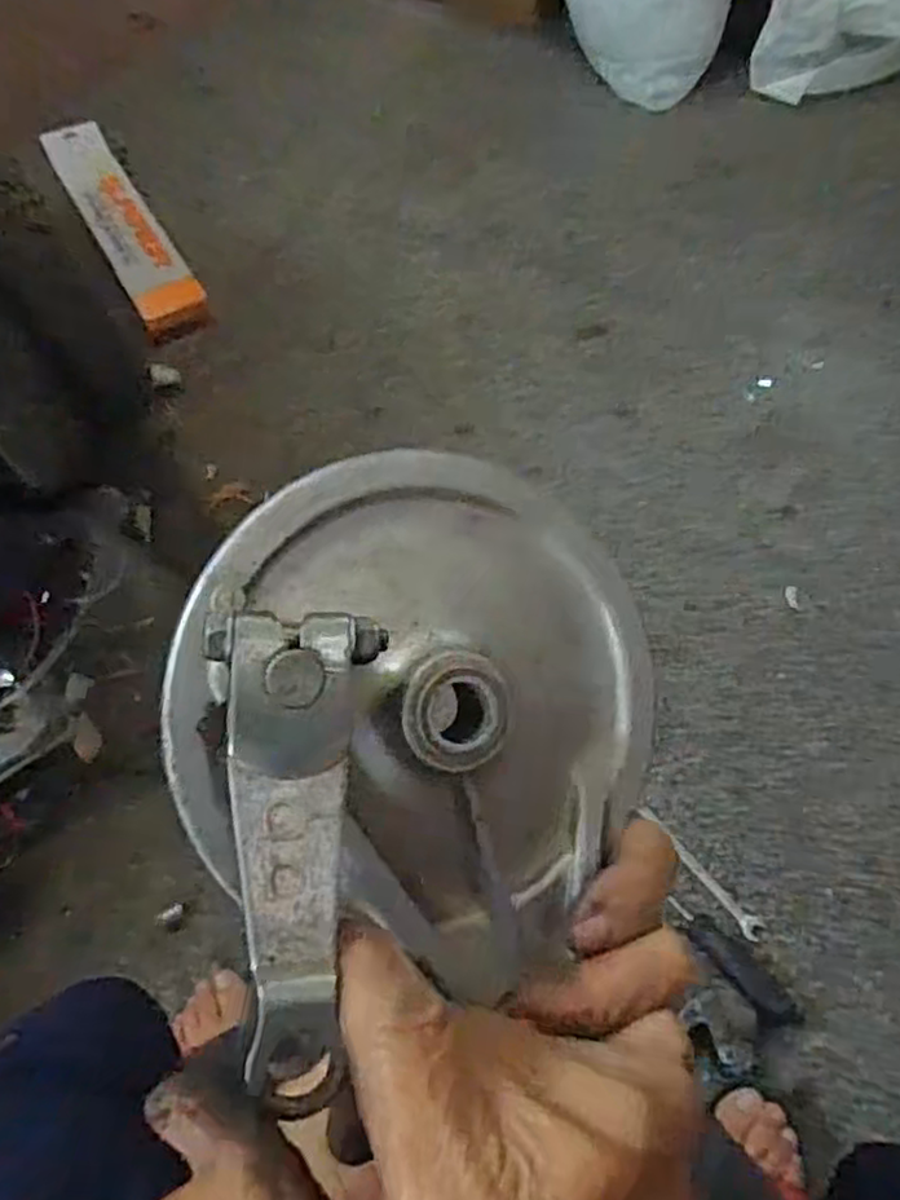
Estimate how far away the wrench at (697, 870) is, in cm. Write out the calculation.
Opposite edges: (647, 807), (760, 937)
True size parallel to the image plane ~ 14.8 cm
Size in the image = sqrt((760 - 647)**2 + (937 - 807)**2) = 172 px
Focal length ~ 870 px
Depth = focal length * true size / size in the image = 870 * 14.8 / 172 = 74.9 cm
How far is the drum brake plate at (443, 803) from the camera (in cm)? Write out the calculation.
Opposite edges: (298, 477), (298, 1093)
True size parallel to the image plane ~ 16.2 cm
Size in the image = 1093 - 477 = 616 px
Depth = focal length * true size / size in the image = 870 * 16.2 / 616 = 22.9 cm
